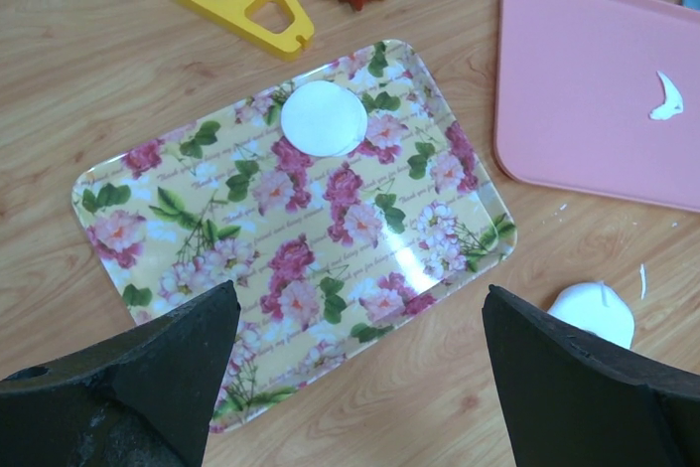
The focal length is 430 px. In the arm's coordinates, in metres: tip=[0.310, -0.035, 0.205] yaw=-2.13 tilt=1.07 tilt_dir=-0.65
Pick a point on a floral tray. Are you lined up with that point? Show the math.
Floral tray: pixel (346, 238)
Where the gripper would land if lowered straight down: (319, 305)
Error right in the image ≈ 0.020 m
Error up in the image ≈ 0.054 m
Image right, in the arm's axes = (cos(yaw), sin(yaw)) = (cos(-2.13), sin(-2.13)) = (-0.531, -0.848)
Image up, in the arm's axes = (-sin(yaw), cos(yaw)) = (0.848, -0.531)
Move = error right * image right + error up * image up = 0.020 * (-0.531, -0.848) + 0.054 * (0.848, -0.531) = (0.035, -0.046) m
New position = tip + move = (0.310, -0.035) + (0.035, -0.046) = (0.345, -0.081) m
Distance to move = sqrt(0.035^2 + (-0.046)^2) = 0.058 m
Lined up (within 0.02 m)? 0.058 >= 0.02, so no
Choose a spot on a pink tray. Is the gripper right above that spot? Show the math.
Pink tray: pixel (586, 49)
Where the gripper would land if lowered straight down: (319, 305)
Error right in the image ≈ 0.259 m
Error up in the image ≈ 0.259 m
Image right, in the arm's axes = (cos(yaw), sin(yaw)) = (cos(-2.13), sin(-2.13)) = (-0.531, -0.848)
Image up, in the arm's axes = (-sin(yaw), cos(yaw)) = (0.848, -0.531)
Move = error right * image right + error up * image up = 0.259 * (-0.531, -0.848) + 0.259 * (0.848, -0.531) = (0.082, -0.357) m
New position = tip + move = (0.310, -0.035) + (0.082, -0.357) = (0.392, -0.392) m
Distance to move = sqrt(0.082^2 + (-0.357)^2) = 0.366 m
Lined up (within 0.02 m)? 0.366 >= 0.02, so no
